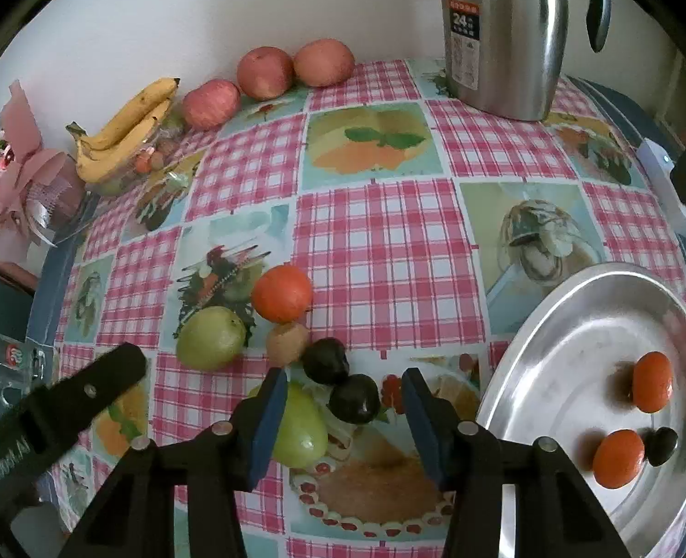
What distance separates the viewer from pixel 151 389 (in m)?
0.181

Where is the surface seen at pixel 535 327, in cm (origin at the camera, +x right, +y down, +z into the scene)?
(9.3, 2.2, 11.2)

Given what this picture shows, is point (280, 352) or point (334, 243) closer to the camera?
point (280, 352)

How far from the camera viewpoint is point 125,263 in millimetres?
250

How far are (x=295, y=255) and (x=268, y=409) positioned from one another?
127mm

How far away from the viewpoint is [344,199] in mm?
207

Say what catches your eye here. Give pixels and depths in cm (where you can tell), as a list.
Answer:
- steel plate (549, 354): 12.9 cm
- pink flower decoration (16, 169)
- dark plum (662, 445)
- steel thermos (503, 46)
- green fruit (211, 338): 15.0 cm
- tangerine (281, 293): 15.5 cm

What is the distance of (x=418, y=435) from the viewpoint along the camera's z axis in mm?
83

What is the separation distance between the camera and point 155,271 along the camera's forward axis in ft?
0.753

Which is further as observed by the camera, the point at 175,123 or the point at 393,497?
the point at 175,123

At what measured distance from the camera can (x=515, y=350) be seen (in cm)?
11.1

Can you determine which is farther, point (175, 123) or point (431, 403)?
point (175, 123)

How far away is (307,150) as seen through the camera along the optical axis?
9.33 inches

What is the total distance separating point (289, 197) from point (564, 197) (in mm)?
226

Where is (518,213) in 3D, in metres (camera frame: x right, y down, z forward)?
(0.126, -0.050, 0.172)

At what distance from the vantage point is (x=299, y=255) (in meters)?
0.195

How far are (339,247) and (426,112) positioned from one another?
0.555ft

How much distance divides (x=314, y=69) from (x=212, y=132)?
0.156m
